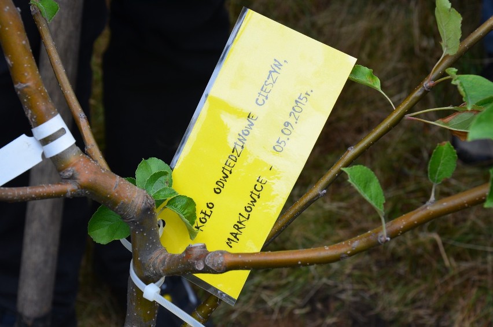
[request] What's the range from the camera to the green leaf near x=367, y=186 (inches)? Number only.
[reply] 19.0
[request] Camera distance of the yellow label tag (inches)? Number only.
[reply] 23.6
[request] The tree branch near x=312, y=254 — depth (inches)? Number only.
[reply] 19.4
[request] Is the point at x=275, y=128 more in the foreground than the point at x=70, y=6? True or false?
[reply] True
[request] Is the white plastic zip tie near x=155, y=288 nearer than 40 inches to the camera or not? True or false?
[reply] True
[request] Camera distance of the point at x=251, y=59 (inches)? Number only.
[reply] 23.5
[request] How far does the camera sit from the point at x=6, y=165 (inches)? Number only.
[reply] 21.4
